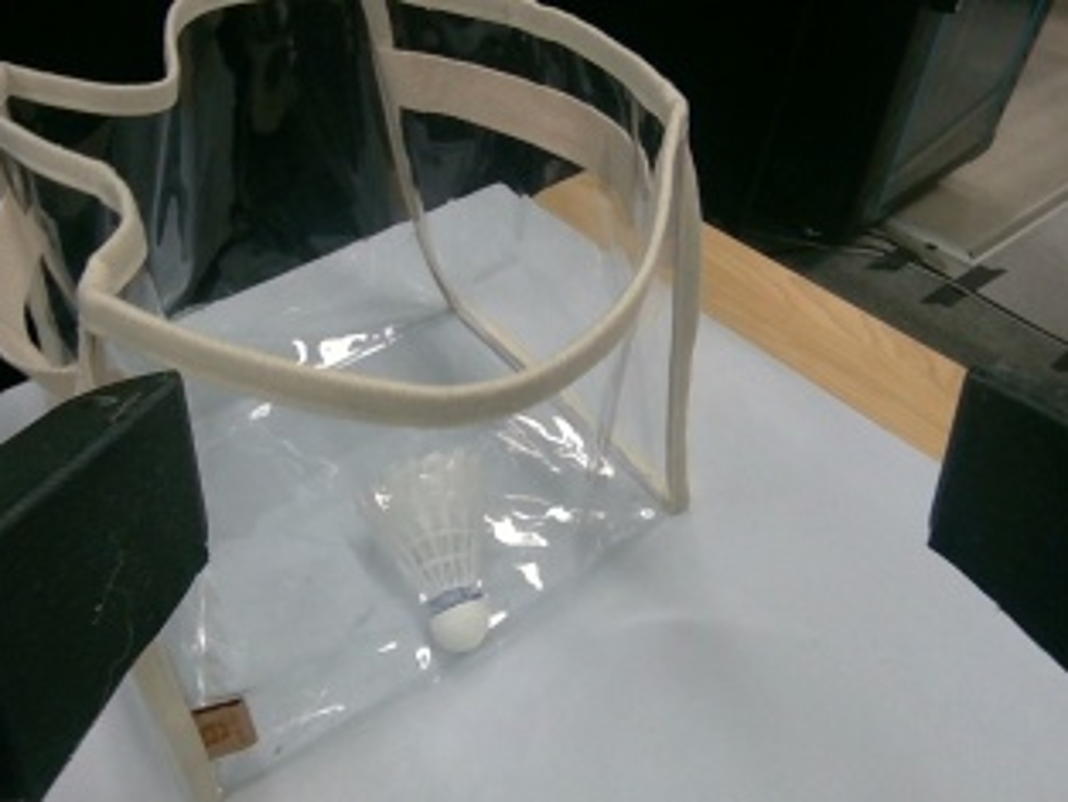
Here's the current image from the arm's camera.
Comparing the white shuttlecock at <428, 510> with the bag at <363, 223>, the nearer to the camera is the white shuttlecock.
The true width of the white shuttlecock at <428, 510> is 1.7 inches.
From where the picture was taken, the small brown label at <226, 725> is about 10.2 inches away.
